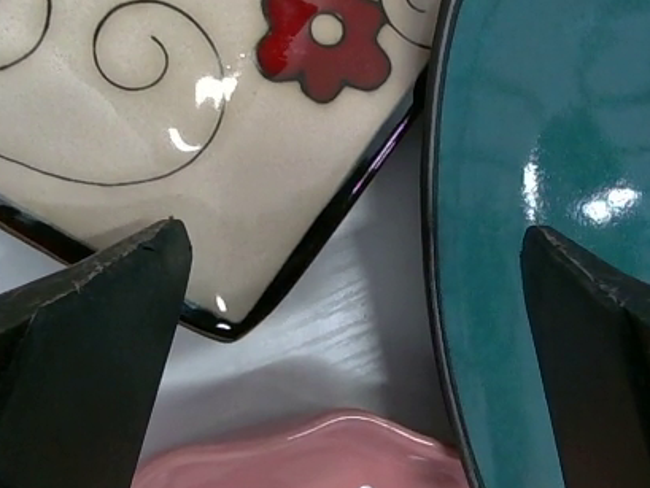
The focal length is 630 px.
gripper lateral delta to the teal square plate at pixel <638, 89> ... 91 mm right
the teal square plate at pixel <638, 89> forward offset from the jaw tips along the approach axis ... 67 mm
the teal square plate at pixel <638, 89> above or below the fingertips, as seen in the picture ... above
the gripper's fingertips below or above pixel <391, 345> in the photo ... above
